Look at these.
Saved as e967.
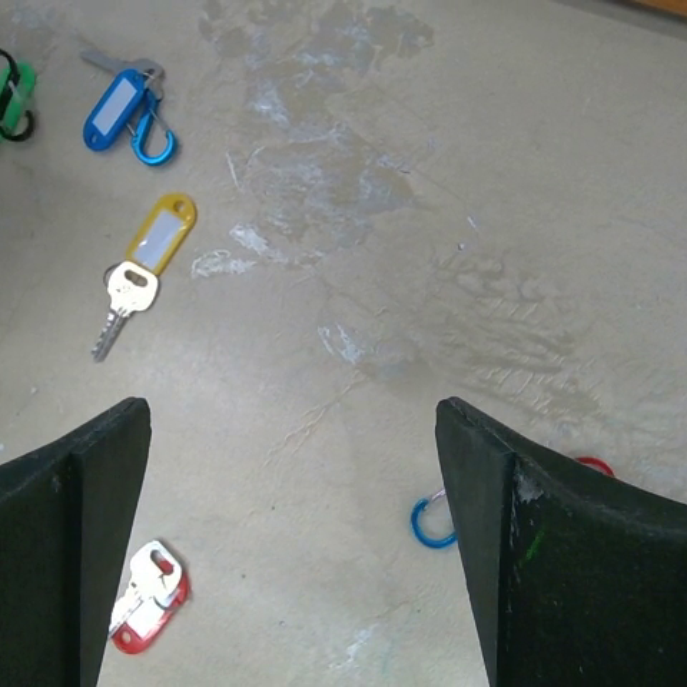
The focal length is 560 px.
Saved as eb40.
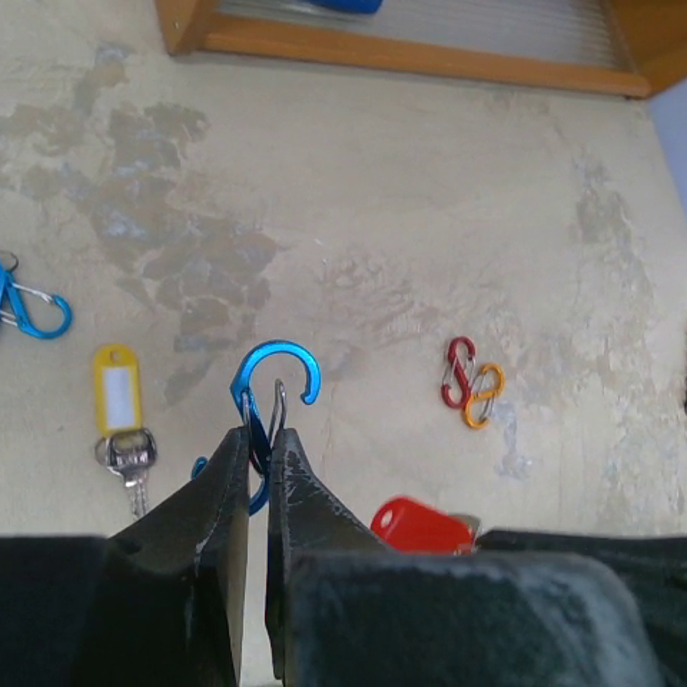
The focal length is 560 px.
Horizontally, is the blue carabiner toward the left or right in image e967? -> left
